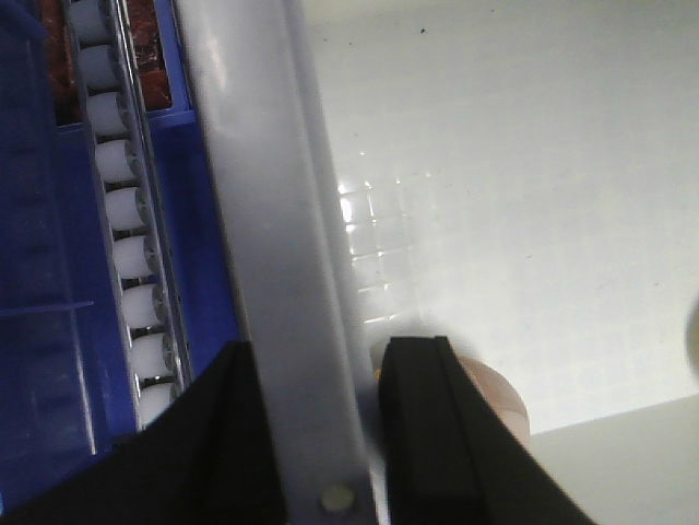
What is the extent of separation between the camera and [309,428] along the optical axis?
0.263 feet

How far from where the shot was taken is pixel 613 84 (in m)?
0.32

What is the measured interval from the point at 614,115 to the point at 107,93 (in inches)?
13.49

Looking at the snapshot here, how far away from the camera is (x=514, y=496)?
6.7 centimetres

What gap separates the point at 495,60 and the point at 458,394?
270 mm

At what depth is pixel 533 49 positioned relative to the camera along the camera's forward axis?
318mm

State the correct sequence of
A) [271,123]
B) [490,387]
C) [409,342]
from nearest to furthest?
[271,123]
[409,342]
[490,387]

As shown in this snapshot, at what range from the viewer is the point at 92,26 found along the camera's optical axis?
15.91 inches

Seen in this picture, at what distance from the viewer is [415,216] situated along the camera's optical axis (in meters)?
0.32

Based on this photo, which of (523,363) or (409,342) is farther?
(523,363)

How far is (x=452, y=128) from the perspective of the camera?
316 millimetres

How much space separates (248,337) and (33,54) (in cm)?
37.3

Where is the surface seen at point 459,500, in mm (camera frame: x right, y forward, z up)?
(15, 66, -32)

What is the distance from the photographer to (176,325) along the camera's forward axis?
39.3cm

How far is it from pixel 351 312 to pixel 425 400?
0.02 m

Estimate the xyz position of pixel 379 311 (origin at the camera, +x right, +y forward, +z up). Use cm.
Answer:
(2.5, 31.5, -4.2)

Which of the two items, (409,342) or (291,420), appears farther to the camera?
(409,342)

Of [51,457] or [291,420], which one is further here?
[51,457]

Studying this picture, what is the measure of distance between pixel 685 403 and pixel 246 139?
1.174 ft

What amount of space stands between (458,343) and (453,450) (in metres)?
0.25

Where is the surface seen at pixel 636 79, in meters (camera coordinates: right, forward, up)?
(0.178, 0.324, 0.095)

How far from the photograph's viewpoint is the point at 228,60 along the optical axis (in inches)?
3.08

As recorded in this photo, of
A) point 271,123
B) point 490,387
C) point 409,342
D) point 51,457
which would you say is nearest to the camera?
point 271,123
